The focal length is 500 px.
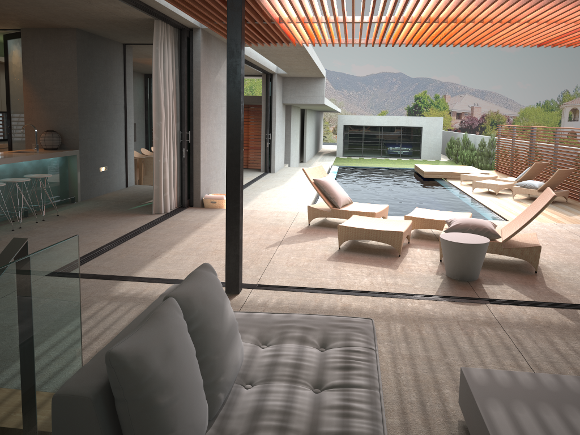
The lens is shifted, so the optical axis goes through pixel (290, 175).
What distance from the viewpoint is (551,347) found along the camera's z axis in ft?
11.3

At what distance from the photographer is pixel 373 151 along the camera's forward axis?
109 feet

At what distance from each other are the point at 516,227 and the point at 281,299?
9.32 ft

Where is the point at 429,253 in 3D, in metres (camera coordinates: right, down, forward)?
(1.63, 0.91, 5.87)

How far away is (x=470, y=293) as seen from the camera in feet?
14.9

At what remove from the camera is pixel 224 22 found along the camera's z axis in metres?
6.84

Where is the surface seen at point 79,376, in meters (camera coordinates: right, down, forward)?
(-0.63, 0.60, 1.50)

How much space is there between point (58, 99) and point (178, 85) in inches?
85.9

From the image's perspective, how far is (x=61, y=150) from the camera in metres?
8.44

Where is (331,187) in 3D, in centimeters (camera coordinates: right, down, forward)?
(60, 17, 723)

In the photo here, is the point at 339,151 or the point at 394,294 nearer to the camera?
the point at 394,294

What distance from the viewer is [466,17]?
5.95 metres

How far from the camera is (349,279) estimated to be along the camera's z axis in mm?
4858

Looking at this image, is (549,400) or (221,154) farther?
(221,154)

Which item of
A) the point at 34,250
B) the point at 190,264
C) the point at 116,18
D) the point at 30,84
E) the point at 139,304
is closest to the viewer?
the point at 139,304

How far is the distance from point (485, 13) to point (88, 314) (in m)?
5.28

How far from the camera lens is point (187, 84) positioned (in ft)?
27.1

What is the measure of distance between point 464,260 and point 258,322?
2.76 m

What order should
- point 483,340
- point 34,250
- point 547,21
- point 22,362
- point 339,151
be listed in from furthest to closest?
point 339,151, point 547,21, point 34,250, point 483,340, point 22,362

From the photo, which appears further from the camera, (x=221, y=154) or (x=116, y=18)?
(x=221, y=154)

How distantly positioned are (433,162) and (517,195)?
18.1 m

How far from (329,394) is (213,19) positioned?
5.35 meters

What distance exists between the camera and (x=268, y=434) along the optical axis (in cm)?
180
